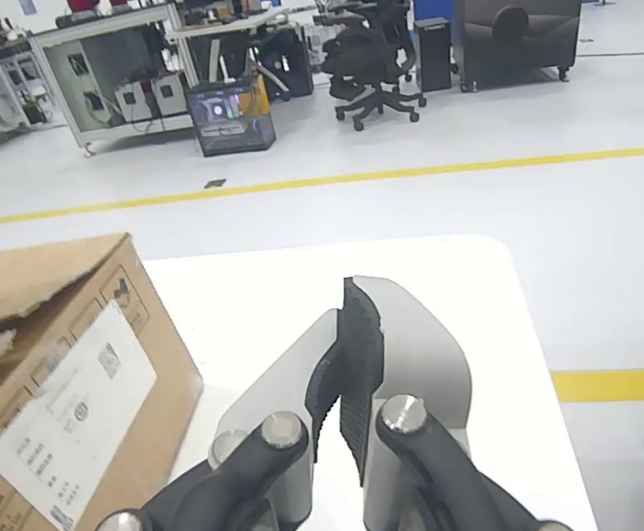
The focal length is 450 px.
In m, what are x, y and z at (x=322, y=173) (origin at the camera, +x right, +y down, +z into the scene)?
(-0.016, -0.482, 2.445)

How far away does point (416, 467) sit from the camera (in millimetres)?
74

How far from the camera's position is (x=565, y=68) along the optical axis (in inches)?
116.90

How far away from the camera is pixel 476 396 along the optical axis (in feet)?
1.127

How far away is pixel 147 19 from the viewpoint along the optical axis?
3.092 meters

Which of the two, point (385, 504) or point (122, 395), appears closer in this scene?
point (385, 504)

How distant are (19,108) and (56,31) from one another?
2.038 metres

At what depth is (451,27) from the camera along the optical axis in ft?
10.498

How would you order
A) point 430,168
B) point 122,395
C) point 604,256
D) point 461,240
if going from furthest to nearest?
point 430,168 → point 604,256 → point 461,240 → point 122,395

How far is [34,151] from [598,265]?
450.7 cm

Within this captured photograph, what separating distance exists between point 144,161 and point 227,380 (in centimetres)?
312.3

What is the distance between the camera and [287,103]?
3.720 m

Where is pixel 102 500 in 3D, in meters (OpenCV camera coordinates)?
(-0.138, 0.146, 0.267)

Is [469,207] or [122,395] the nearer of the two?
[122,395]

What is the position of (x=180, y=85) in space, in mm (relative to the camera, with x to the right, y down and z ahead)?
(-990, -1230, 3256)

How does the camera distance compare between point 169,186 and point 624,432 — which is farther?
point 169,186

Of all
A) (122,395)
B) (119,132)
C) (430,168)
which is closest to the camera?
(122,395)

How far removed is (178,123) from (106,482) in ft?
11.172

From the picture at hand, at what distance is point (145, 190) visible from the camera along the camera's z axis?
2733 millimetres

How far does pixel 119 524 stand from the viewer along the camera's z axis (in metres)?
0.067

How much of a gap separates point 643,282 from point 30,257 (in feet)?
5.007

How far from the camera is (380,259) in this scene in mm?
542

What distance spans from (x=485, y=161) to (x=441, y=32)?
1.410 meters
